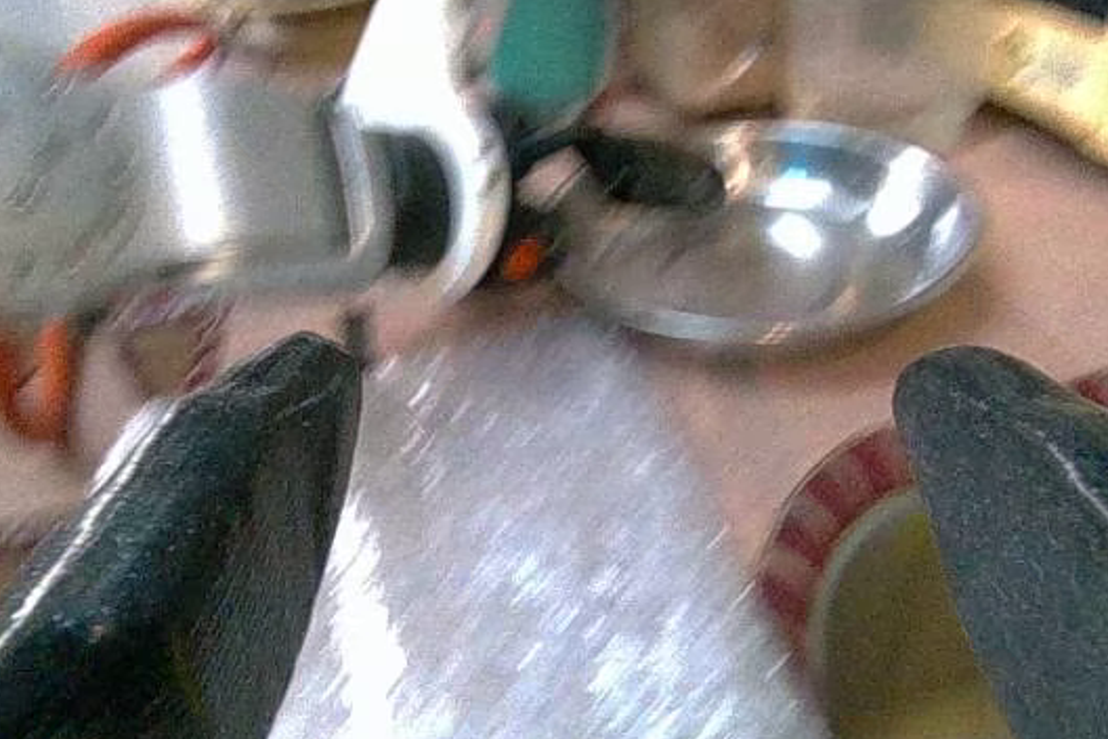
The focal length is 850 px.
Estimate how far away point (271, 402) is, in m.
0.08
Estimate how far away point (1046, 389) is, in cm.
8.2
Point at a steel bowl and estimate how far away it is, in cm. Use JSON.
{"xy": [844, 225], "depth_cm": 34.1}
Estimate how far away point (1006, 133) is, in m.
0.41
